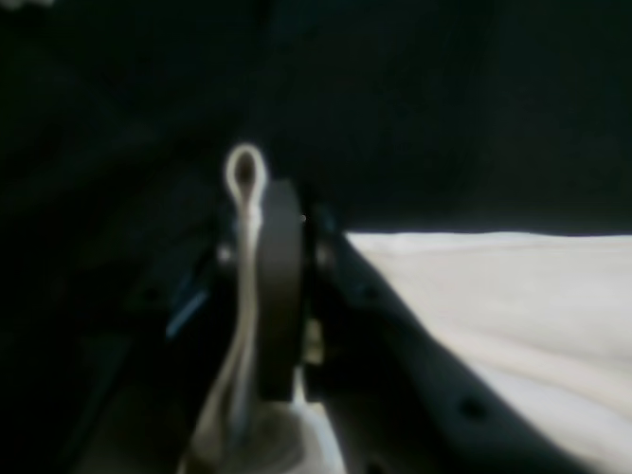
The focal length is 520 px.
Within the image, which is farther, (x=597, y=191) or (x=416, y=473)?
(x=597, y=191)

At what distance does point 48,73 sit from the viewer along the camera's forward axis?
0.608ft

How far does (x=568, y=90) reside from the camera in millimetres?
227

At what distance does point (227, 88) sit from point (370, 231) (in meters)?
0.08

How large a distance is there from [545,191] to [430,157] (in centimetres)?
4.8

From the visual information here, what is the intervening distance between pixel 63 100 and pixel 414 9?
0.15 m

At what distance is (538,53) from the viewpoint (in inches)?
8.97

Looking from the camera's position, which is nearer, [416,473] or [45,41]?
[416,473]

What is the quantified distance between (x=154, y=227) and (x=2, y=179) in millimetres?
58

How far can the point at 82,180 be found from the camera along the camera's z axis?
182 millimetres

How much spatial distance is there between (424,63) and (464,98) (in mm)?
22

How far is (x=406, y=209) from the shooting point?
20.3 centimetres

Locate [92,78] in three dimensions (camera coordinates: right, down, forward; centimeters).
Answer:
(-8.5, -6.0, 18.8)

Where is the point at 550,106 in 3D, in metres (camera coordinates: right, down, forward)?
(0.096, -0.054, 0.224)

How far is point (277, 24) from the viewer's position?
20.6 centimetres

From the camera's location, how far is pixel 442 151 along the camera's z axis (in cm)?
21.1

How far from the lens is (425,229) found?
7.97 inches

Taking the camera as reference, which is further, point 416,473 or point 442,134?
point 442,134

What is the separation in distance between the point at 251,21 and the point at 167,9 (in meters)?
0.03

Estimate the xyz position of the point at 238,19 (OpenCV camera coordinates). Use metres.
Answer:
(-0.031, -0.087, 0.204)

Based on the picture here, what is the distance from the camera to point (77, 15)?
0.625ft
